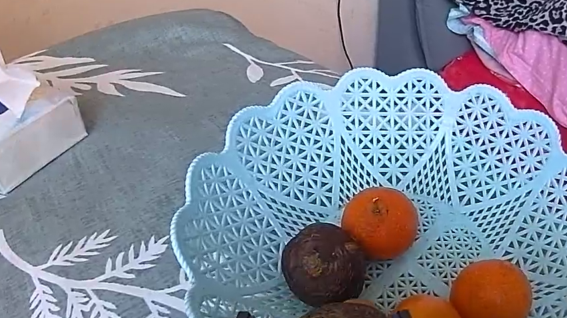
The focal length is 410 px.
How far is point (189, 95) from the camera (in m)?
0.345
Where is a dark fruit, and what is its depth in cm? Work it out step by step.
Pixel: (321, 263)
Edge pixels: (282, 272), (363, 255)
Size in the image = sqrt((363 - 282)^2 + (272 - 255)^2) = 83 px
True size: about 4.0 cm
Distance from the camera = focal length * true size / size in the image = 410 * 4.0 / 83 = 19.8 cm
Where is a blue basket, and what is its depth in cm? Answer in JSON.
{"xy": [491, 183], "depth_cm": 23.5}
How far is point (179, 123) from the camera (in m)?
0.310
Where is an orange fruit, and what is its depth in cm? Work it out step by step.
Pixel: (380, 218)
Edge pixels: (358, 193), (407, 249)
Size in the image = sqrt((407 - 358)^2 + (249 - 193)^2) = 74 px
True size: about 3.7 cm
Distance from the camera = focal length * true size / size in the image = 410 * 3.7 / 74 = 20.5 cm
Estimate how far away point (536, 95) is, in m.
1.116
